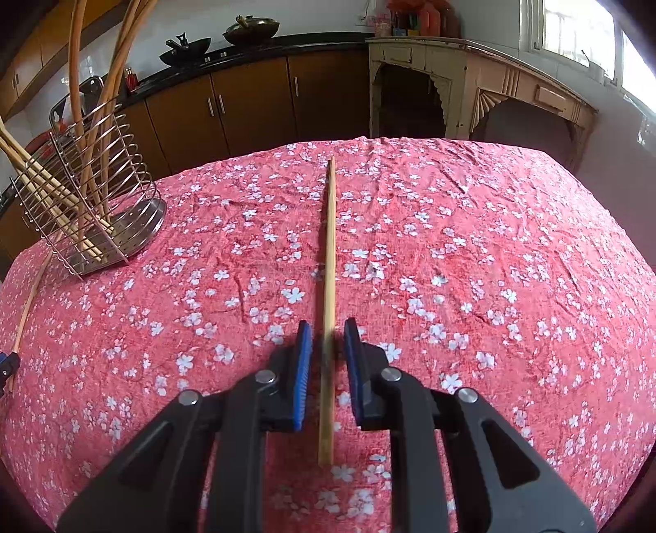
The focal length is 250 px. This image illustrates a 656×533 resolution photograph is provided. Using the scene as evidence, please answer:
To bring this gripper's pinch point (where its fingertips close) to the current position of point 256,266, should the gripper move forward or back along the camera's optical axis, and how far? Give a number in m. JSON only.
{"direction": "forward", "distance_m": 0.034}

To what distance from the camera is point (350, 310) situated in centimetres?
13.9

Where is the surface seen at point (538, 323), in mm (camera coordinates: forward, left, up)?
(120, -141, -37)

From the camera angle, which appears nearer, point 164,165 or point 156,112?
point 156,112

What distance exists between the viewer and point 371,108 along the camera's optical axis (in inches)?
42.85

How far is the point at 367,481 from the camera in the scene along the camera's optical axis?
0.262 feet

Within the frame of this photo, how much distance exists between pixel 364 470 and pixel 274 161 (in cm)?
28.3

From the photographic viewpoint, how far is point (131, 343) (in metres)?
0.125

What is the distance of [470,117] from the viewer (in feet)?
1.591

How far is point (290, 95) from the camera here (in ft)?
3.384

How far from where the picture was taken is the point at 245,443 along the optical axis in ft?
0.162

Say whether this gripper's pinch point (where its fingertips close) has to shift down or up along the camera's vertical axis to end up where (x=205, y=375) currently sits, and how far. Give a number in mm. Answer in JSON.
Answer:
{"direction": "down", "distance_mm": 22}

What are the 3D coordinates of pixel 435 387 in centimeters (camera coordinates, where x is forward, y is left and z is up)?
(10.7, -5.4, -5.9)

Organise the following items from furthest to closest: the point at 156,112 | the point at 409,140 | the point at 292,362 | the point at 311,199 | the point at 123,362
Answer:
the point at 156,112
the point at 409,140
the point at 311,199
the point at 123,362
the point at 292,362

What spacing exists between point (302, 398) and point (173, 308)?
117 mm

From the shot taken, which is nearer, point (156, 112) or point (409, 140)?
point (409, 140)

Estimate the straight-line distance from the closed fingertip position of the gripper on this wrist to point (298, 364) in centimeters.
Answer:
4.5

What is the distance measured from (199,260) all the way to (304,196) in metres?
0.103

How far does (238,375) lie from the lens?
0.116 m

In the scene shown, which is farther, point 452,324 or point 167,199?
point 167,199

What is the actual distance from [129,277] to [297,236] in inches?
5.82

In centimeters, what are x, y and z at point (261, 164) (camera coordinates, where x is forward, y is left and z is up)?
(25.8, 7.2, 11.5)

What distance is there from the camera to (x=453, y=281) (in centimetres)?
14.7

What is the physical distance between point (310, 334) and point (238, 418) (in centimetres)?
5.8

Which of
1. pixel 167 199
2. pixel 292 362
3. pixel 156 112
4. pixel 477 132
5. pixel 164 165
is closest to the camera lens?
pixel 292 362

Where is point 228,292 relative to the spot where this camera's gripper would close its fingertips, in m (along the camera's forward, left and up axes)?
(0.021, 0.063, 0.021)

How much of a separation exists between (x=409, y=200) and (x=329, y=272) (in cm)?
10.7
